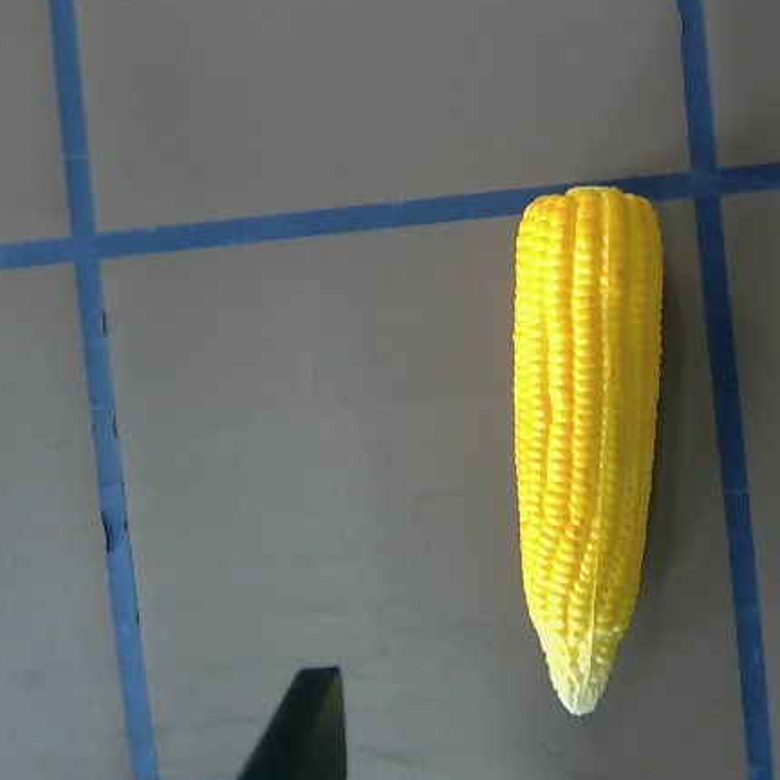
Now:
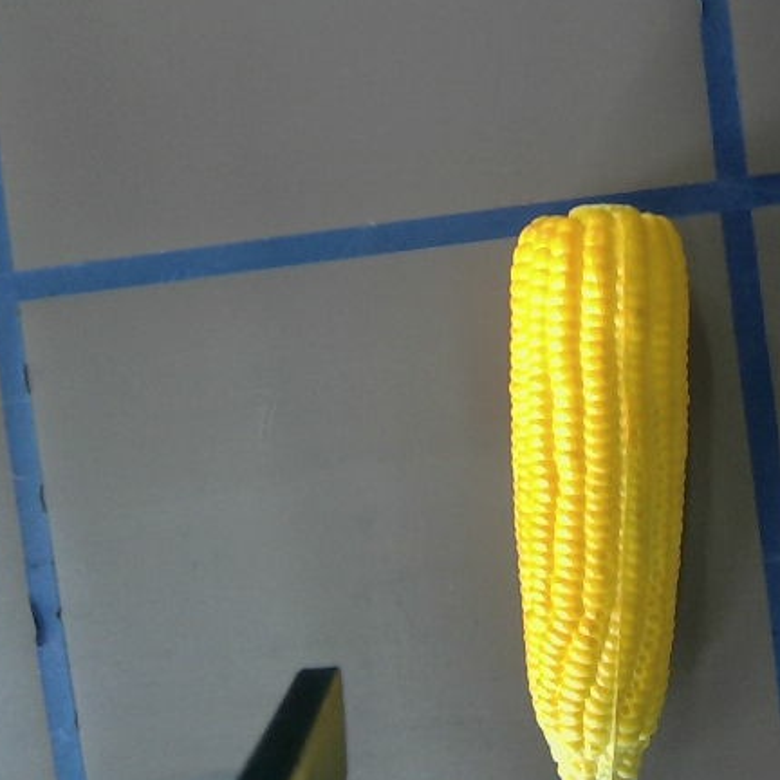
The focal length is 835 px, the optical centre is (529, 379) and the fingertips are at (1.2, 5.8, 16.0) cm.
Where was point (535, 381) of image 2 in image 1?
[534, 329]
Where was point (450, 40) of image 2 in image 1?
[470, 48]
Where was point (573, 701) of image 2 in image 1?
[559, 594]
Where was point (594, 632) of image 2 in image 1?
[578, 536]
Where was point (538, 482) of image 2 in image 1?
[535, 413]
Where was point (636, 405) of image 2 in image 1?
[616, 349]
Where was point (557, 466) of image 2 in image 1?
[551, 399]
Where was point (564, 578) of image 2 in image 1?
[554, 491]
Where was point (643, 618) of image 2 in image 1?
[619, 526]
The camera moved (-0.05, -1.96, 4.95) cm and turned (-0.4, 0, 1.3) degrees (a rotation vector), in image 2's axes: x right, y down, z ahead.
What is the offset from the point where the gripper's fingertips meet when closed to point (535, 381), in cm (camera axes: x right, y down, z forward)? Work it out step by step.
In image 1: (534, 329)
Lens distortion: small
Corrected for the turn = (534, 329) rotated by (0.4, 0, -1.3) degrees = (533, 323)
Disparity in y = 323 - 381 = -58 px
Pixels from centre = 323 - 379 = -56 px
Depth = (focal length * move down - pixels from centre * move ahead) / disparity = (835 * (-1.96) - (-56) * 4.95) / (-58) = (-1636.6 - (-277.2)) / (-58) = -1359.4 / (-58) = 23.4 cm
Right of the camera = (x - centre x) * depth / focal length = (535 - 529) * 23.4 / 835 = 0.2 cm
Down from the camera = (y - centre y) * depth / focal length = (381 - 379) * 23.4 / 835 = 0.1 cm
Offset = (right, down, depth) - fingertips = (0.2, 0.1, 23.4) - (1.2, 5.8, 16.0) = (-1.0, -5.7, 7.4) cm
Would the fingertips close on that exact spot? no
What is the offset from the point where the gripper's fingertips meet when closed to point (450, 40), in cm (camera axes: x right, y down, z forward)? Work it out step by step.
In image 1: (470, 48)
Lens distortion: small, but the shift is too small to rely on once the turn is undone
Depth ~ 26.3 cm
Right of the camera = (x - centre x) * depth / focal length = (450 - 529) * 26.3 / 835 = -2.5 cm
Down from the camera = (y - centre y) * depth / focal length = (40 - 379) * 26.3 / 835 = -10.7 cm
Offset = (right, down, depth) - fingertips = (-2.5, -10.7, 26.3) - (1.2, 5.8, 16.0) = (-3.7, -16.5, 10.3) cm
Would the fingertips close on that exact spot? no
